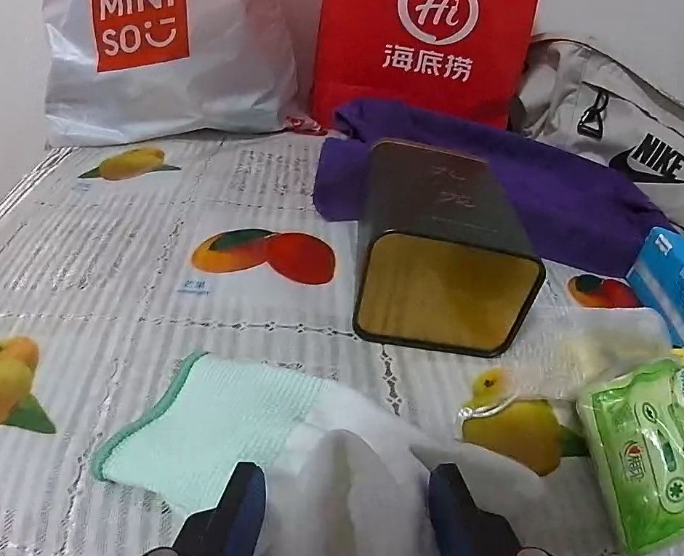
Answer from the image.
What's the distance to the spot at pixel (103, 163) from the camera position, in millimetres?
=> Estimated at 344 mm.
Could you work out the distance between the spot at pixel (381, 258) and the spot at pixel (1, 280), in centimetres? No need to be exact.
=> Around 22 cm, point to point.
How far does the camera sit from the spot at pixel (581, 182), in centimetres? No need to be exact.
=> Its depth is about 46 cm.
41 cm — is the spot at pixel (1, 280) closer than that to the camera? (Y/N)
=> Y
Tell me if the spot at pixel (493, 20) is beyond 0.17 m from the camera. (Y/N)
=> Y
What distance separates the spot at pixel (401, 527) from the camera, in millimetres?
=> It's 101 mm away.
